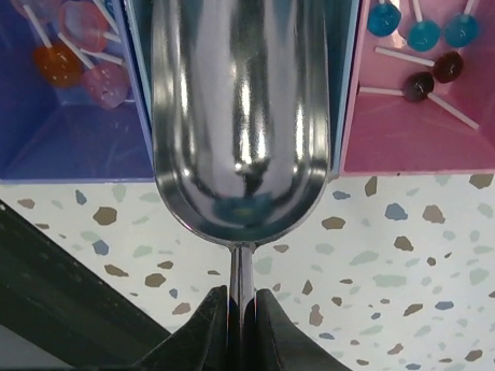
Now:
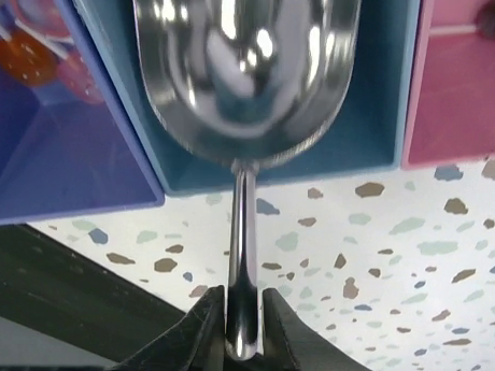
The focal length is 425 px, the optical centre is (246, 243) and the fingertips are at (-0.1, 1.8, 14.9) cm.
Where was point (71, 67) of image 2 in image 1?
[94, 75]
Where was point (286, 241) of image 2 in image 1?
[262, 265]
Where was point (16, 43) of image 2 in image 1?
[54, 51]
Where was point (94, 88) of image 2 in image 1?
[109, 95]
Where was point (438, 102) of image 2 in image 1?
[376, 144]
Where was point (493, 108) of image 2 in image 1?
[414, 150]
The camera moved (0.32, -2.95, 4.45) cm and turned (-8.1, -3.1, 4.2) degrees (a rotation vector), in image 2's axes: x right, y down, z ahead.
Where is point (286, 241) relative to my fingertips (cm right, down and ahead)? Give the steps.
Match in image 1: (262, 265)
Lens distortion: small
With the camera's turn undone = (262, 265) rotated by (8.1, 3.1, -4.2) degrees = (285, 203)
Disparity in y = 203 - 241 = -38 px
Pixels from centre = 203 - 243 = -40 px
Depth = (focal length * move down - pixels from centre * move ahead) / disparity = (425 * (-2.95) - (-40) * 4.45) / (-38) = (-1253.75 - (-178)) / (-38) = -1075.75 / (-38) = 28.3 cm
Right of the camera = (x - centre x) * depth / focal length = (286 - 246) * 28.3 / 425 = 2.7 cm
Down from the camera = (y - centre y) * depth / focal length = (241 - 243) * 28.3 / 425 = -0.1 cm
From the fingertips = (right, down, depth) - fingertips = (2.7, -0.1, 28.3) - (-0.1, 1.8, 14.9) = (2.8, -1.9, 13.4) cm
Between the fingers? no
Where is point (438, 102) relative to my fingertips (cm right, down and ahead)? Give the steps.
Match in image 1: (376, 144)
Lens distortion: small
With the camera's turn undone = (376, 144) rotated by (8.1, 3.1, -4.2) degrees = (398, 65)
Disparity in x = 398 - 438 = -40 px
Pixels from centre = 398 - 246 = 152 px
Depth = (focal length * move right - pixels from centre * move ahead) / disparity = (425 * 0.32 - 152 * 4.45) / (-40) = (136 - 676.4) / (-40) = -540.4 / (-40) = 13.5 cm
Right of the camera = (x - centre x) * depth / focal length = (438 - 246) * 13.5 / 425 = 6.1 cm
Down from the camera = (y - centre y) * depth / focal length = (102 - 243) * 13.5 / 425 = -4.5 cm
From the fingertips = (right, down, depth) - fingertips = (6.1, -4.5, 13.5) - (-0.1, 1.8, 14.9) = (6.2, -6.3, -1.4) cm
Between the fingers? no
